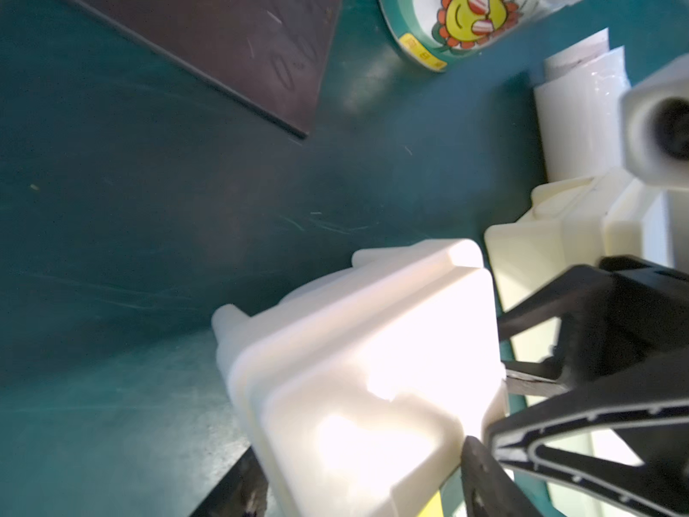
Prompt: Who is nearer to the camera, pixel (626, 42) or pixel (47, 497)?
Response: pixel (47, 497)

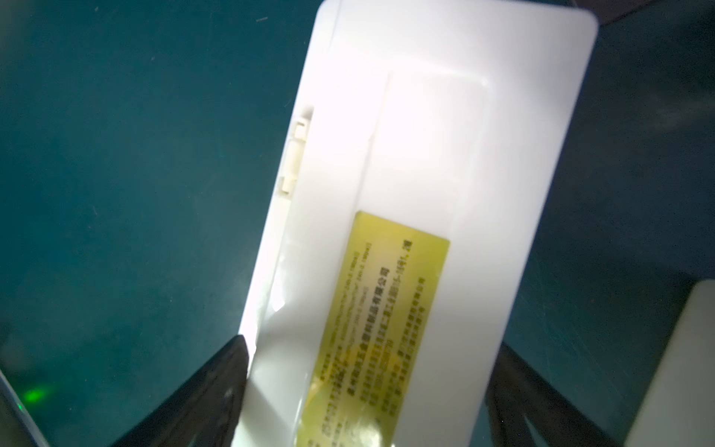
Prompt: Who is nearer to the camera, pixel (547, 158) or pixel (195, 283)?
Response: pixel (547, 158)

